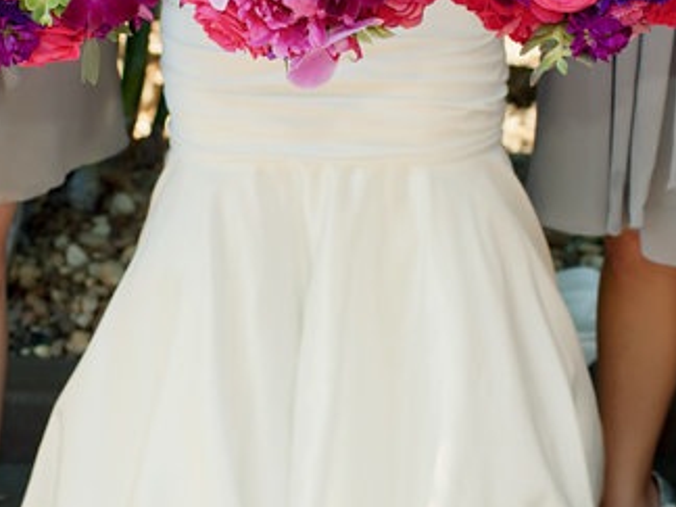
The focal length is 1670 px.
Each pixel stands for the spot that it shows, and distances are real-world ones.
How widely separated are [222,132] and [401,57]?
340 millimetres

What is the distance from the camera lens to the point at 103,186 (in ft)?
18.4

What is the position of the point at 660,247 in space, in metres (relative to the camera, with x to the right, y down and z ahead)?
(0.62, -0.01, 3.21)

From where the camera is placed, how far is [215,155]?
9.46 feet

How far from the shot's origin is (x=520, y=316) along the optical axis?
295cm

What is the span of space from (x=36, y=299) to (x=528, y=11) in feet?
10.1

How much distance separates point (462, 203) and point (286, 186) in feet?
1.00

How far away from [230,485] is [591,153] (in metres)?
0.97

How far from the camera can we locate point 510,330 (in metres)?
2.91

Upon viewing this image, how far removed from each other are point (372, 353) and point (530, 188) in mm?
655

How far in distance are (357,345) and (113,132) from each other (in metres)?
0.81

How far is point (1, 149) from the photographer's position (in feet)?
10.2

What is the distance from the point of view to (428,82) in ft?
9.25

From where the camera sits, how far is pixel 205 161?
2.90 m

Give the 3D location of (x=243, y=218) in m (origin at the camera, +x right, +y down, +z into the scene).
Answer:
(-0.16, -0.06, 2.87)

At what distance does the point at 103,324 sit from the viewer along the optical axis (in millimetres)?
2996

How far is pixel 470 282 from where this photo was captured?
287 centimetres

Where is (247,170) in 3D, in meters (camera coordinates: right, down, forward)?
(-0.16, -0.14, 2.87)
